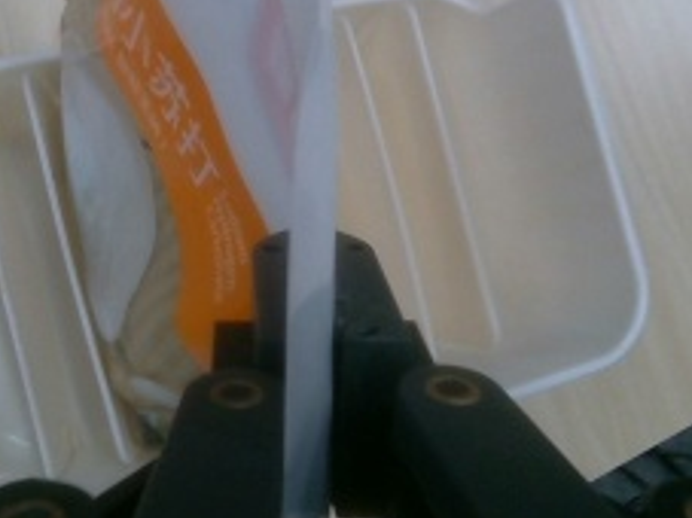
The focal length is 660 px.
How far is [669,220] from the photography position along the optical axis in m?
0.348

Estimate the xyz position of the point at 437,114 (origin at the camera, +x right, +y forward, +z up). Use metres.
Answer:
(0.034, 0.265, 0.057)

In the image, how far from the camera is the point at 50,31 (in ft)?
0.820

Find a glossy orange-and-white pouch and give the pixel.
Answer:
(211,105)

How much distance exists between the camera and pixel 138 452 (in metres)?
0.257

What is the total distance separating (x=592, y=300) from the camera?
0.778 ft

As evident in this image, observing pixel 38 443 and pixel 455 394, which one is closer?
pixel 455 394

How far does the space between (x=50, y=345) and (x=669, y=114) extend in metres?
0.311

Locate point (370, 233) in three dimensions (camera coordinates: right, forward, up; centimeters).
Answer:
(0.9, 28.7, 1.1)

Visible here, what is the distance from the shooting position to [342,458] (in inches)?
3.18

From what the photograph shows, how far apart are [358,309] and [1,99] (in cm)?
21.8

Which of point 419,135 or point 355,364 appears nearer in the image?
point 355,364

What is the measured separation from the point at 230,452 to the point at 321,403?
0.018m

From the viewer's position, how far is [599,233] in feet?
0.761

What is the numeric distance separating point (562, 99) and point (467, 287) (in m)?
0.088

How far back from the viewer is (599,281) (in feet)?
0.770

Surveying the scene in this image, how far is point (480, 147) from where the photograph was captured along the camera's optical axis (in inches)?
10.13

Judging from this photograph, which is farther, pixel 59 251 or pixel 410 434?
pixel 59 251
